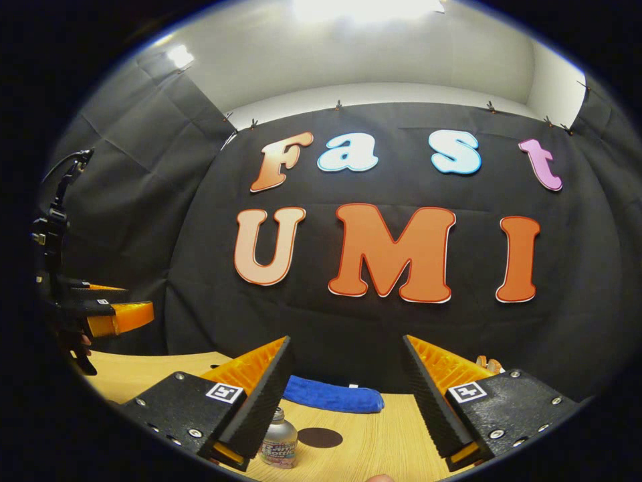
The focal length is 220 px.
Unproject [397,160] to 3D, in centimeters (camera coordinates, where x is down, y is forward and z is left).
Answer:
(-30.4, 64.5, -24.1)

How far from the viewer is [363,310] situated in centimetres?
58.7

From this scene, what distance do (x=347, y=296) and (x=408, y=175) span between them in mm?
461

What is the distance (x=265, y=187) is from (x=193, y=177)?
0.42 meters

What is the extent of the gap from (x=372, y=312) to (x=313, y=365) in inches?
10.92

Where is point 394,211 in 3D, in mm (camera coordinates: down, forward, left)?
(-100, 612, -213)

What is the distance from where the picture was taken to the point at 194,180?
0.90m

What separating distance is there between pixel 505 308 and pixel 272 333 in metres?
0.75

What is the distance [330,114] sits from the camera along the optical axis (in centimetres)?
79.6

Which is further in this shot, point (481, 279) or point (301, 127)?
point (301, 127)

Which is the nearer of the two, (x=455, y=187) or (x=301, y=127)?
(x=455, y=187)

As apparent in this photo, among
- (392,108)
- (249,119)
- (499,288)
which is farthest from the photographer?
(249,119)

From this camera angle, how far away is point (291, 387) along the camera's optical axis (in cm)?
52.9

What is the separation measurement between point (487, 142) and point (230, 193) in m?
1.02

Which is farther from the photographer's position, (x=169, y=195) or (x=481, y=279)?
(x=169, y=195)

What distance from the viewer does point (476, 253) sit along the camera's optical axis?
50.7cm

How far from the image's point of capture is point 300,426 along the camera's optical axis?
1.085 ft

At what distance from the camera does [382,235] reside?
609mm

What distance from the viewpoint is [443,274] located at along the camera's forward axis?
0.53 m

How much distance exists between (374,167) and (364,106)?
0.37 m

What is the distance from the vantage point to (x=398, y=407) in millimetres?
429

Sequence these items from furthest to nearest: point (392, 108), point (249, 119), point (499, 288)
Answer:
1. point (249, 119)
2. point (392, 108)
3. point (499, 288)

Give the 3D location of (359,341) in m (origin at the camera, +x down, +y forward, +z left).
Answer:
(0.326, 0.571, -0.108)
